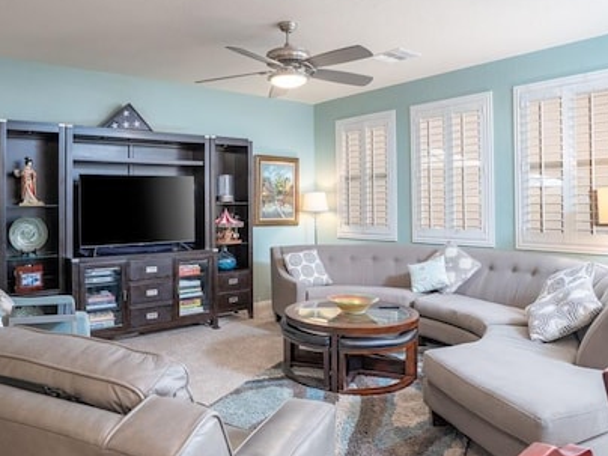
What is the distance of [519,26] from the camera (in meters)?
4.03

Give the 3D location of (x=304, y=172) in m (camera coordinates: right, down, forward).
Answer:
(-0.01, -0.77, 6.77)

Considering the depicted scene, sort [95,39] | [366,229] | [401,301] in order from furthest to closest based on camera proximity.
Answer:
[366,229]
[401,301]
[95,39]

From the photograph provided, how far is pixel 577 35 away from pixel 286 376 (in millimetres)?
3692

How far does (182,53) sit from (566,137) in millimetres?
3512

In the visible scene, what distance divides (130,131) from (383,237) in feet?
10.5

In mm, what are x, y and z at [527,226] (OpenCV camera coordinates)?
(2098, -16, 4876)

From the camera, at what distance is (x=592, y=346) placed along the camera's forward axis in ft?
9.10

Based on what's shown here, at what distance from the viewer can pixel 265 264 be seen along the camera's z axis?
20.6 ft

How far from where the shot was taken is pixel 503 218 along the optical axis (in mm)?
5060

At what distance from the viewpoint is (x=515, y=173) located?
16.2 ft

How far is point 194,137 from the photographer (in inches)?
203

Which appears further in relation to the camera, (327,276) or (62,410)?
(327,276)

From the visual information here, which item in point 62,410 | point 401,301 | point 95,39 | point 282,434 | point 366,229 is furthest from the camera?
point 366,229

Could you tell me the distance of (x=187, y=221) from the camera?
517 cm

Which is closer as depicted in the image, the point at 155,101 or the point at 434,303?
the point at 434,303

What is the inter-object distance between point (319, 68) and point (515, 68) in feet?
7.34

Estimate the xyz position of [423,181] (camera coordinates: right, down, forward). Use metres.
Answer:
(1.32, -0.53, 5.65)

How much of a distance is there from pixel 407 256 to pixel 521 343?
2.19m

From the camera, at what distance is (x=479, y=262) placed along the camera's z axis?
4.84 m

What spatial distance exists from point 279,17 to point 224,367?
2.69 m

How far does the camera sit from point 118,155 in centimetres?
494
